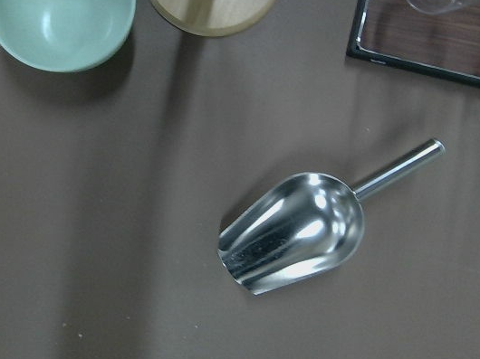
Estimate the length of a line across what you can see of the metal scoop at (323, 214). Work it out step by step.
Real size ≈ 23.7 cm
Endpoints: (232, 275), (435, 140)
Size in the image = √((435 - 232)² + (275 - 140)²) = 244 px
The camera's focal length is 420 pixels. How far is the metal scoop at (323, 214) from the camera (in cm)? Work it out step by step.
Distance from the camera = focal length · real size / size in the image = 420 · 23.7 / 244 = 40.8 cm
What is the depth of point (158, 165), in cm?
43.4
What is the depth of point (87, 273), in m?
0.427
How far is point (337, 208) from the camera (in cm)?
41.1
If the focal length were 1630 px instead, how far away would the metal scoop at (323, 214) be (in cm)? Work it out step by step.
Distance from the camera = focal length · real size / size in the image = 1630 · 23.7 / 244 = 158.3 cm
